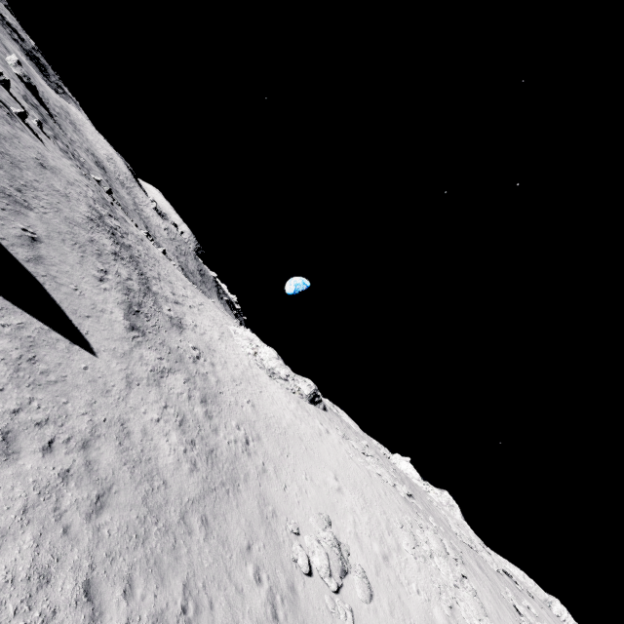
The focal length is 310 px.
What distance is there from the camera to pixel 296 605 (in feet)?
38.3

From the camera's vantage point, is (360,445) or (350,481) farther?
(360,445)

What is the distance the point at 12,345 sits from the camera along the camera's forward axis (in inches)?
383

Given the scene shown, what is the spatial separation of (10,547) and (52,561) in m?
0.86

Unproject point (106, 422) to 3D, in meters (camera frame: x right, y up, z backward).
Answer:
(-7.21, -3.89, -10.96)

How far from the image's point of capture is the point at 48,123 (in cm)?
5534

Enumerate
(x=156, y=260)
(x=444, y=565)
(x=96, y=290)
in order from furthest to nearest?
(x=156, y=260) → (x=444, y=565) → (x=96, y=290)

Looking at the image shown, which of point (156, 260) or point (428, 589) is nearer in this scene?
point (428, 589)

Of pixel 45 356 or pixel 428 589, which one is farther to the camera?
pixel 428 589

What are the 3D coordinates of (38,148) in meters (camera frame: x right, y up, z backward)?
(-22.11, 13.20, -25.22)

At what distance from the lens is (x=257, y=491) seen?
614 inches

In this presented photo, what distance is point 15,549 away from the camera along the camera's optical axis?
611cm

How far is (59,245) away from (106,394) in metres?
10.1

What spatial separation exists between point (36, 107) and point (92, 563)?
3072 inches

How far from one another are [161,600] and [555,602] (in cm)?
5178

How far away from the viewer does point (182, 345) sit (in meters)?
22.5

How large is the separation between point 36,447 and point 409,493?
30.9 metres

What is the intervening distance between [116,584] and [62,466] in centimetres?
324

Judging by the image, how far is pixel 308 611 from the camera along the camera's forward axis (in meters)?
11.9

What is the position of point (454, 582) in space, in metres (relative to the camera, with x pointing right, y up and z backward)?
(9.69, -18.36, -21.17)

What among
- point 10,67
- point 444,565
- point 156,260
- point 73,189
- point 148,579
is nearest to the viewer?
point 148,579

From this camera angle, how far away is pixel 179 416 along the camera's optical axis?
50.3ft

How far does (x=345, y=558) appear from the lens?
1641 centimetres
